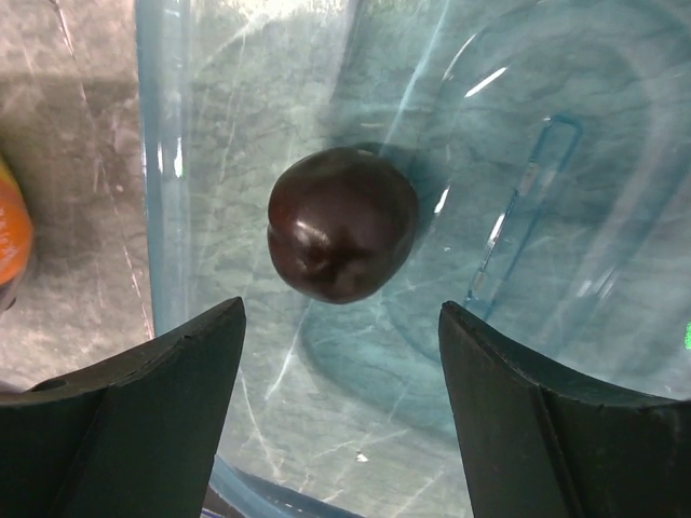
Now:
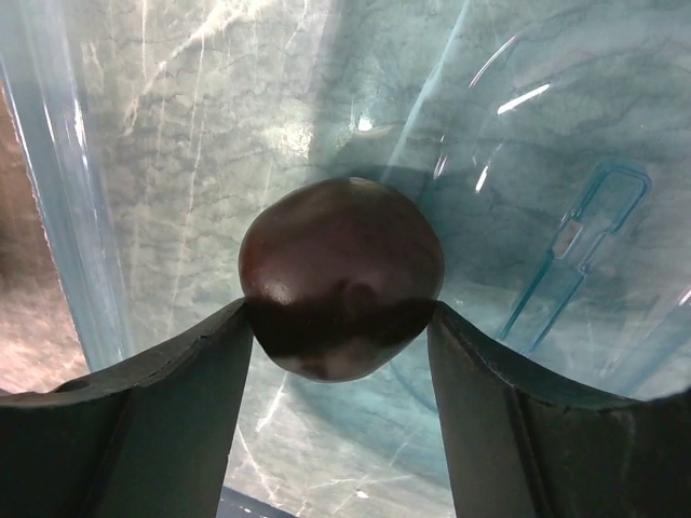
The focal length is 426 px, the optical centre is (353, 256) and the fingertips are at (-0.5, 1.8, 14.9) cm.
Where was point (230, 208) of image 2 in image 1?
[256, 178]
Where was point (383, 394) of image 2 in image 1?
[383, 345]
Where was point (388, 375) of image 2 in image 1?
[387, 325]
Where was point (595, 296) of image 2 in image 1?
[553, 234]
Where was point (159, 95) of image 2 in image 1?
[204, 84]
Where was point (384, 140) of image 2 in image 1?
[386, 112]
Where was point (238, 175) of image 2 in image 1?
[264, 148]
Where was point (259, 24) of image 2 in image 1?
[290, 23]
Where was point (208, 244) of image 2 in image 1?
[234, 213]
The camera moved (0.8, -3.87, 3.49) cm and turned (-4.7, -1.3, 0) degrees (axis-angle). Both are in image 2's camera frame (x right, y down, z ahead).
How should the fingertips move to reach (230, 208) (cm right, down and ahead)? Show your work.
Match in image 1: (256, 178)
Lens distortion: small
Without the rotation = (256, 178) rotated by (4.7, 1.3, 0) degrees = (264, 142)
Disparity in y = 142 - 208 = -66 px
Pixels from centre = 142 - 256 = -114 px
Depth = (focal length · move down - pixels from centre · move ahead) / disparity = (426 · (-3.87) - (-114) · 3.49) / (-66) = (-1648.62 - (-397.86)) / (-66) = -1250.76 / (-66) = 19.0 cm
Right of the camera = (x - centre x) · depth / focal length = (230 - 353) · 19.0 / 426 = -5.5 cm
Down from the camera = (y - centre y) · depth / focal length = (208 - 256) · 19.0 / 426 = -2.1 cm
From the fingertips = (right, down, depth) - fingertips = (-5.5, -2.1, 19.0) - (-0.5, 1.8, 14.9) = (-5.0, -3.9, 4.1) cm
Would closing now pinch that exact spot? no
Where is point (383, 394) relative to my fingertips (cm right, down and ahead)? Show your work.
Match in image 1: (383, 345)
Lens distortion: small
Without the rotation = (383, 345) rotated by (4.7, 1.3, 0) degrees = (392, 309)
Disparity in y = 309 - 394 = -85 px
Pixels from centre = 309 - 256 = 53 px
Depth = (focal length · move down - pixels from centre · move ahead) / disparity = (426 · (-3.87) - 53 · 3.49) / (-85) = (-1648.62 - 184.97) / (-85) = -1833.59 / (-85) = 21.6 cm
Right of the camera = (x - centre x) · depth / focal length = (383 - 353) · 21.6 / 426 = 1.5 cm
Down from the camera = (y - centre y) · depth / focal length = (394 - 256) · 21.6 / 426 = 7.0 cm
From the fingertips = (right, down, depth) - fingertips = (1.5, 7.0, 21.6) - (-0.5, 1.8, 14.9) = (2.0, 5.2, 6.7) cm
Would closing now pinch that exact spot? no
